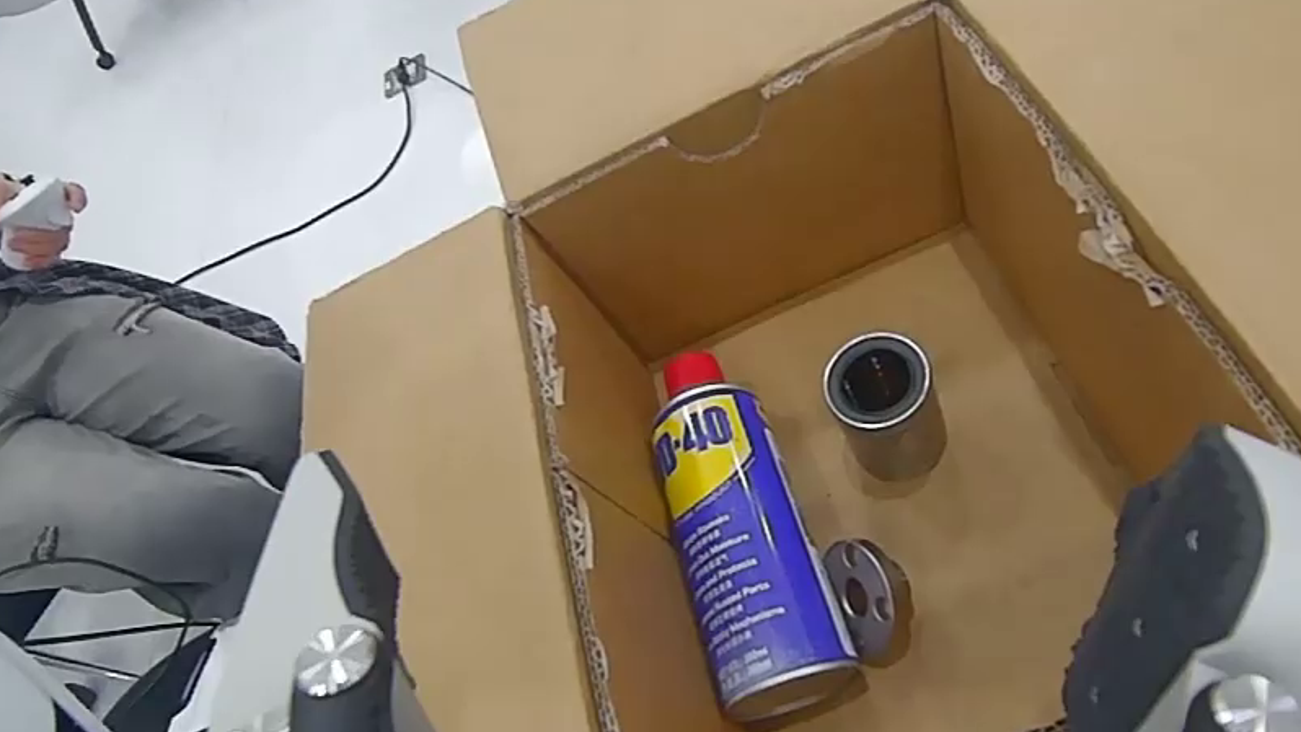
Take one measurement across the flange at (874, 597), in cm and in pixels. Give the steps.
True size ~ 6.0 cm
Edge pixels: (852, 538), (898, 658)
Size in the image = sqrt((898 - 852)**2 + (658 - 538)**2) = 129 px
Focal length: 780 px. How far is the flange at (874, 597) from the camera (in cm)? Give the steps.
Depth = focal length * true size / size in the image = 780 * 6.0 / 129 = 36.3 cm
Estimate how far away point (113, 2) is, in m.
2.626
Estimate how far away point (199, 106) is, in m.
2.113
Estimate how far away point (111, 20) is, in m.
2.558
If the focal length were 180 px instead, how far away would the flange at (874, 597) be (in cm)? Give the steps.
Depth = focal length * true size / size in the image = 180 * 6.0 / 129 = 8.4 cm
